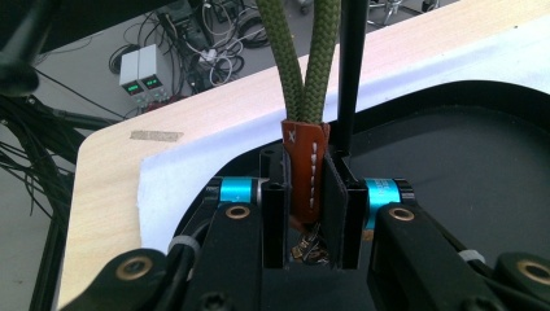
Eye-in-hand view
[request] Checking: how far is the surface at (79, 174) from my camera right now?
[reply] 12 inches
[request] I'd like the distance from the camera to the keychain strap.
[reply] 3 inches
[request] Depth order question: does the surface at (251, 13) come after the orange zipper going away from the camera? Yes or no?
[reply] Not in frame
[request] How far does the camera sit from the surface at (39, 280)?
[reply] 37 inches
